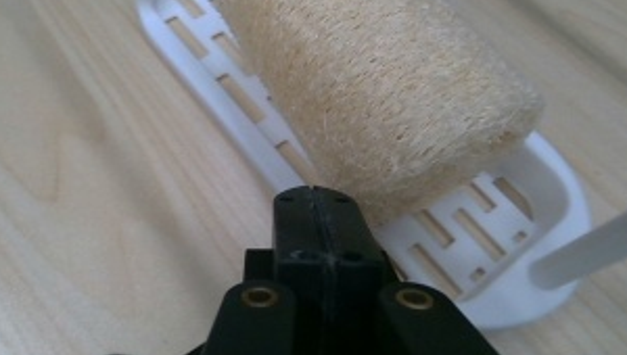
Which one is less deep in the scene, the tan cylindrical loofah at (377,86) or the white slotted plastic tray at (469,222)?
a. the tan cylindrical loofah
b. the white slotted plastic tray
a
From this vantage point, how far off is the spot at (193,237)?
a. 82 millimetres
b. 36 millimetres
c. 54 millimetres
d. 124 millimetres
d
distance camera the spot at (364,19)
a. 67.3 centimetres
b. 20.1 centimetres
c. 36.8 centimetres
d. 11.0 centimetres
d
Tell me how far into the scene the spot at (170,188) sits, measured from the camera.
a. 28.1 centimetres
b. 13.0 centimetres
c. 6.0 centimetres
b
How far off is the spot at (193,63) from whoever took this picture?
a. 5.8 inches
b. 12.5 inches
a
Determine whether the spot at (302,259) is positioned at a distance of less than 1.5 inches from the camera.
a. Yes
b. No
b
